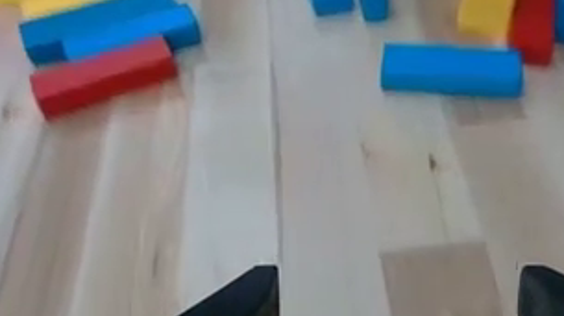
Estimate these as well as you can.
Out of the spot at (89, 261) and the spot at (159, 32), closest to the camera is the spot at (89, 261).
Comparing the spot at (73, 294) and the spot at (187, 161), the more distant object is the spot at (187, 161).
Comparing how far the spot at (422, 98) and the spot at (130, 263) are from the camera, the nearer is the spot at (130, 263).
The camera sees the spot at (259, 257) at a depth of 10.3 in.
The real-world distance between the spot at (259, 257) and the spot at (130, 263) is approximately 2.2 in.
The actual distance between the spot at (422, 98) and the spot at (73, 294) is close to 7.8 in.
